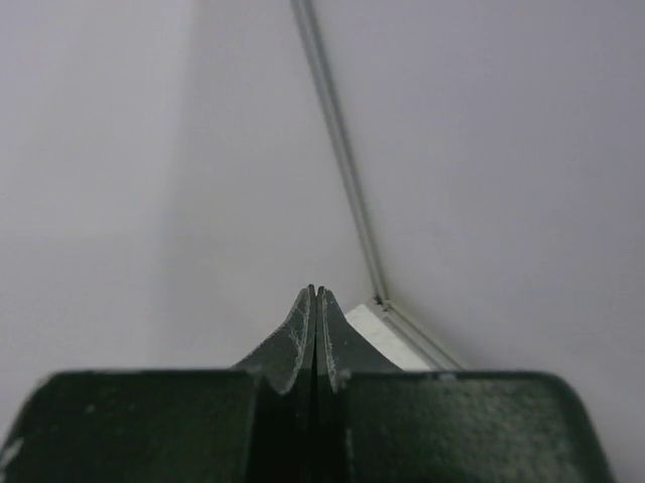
camera to the point at [261, 231] longer than camera to the point at [372, 41]? -> Yes.
How far is the point at [444, 425] from where the picture was taken, in centimeters? -> 3.1 centimetres.
Now determine: the point at [407, 338] or the point at [306, 110], which is farther from the camera? -> The point at [407, 338].
The point at [623, 85] nearer to the lens than the point at [554, 253]? -> Yes.
If you measured straight from the point at [407, 338] to the point at [372, 41] with a ruler, what would you get, in centimeters? -> 56.9 centimetres.
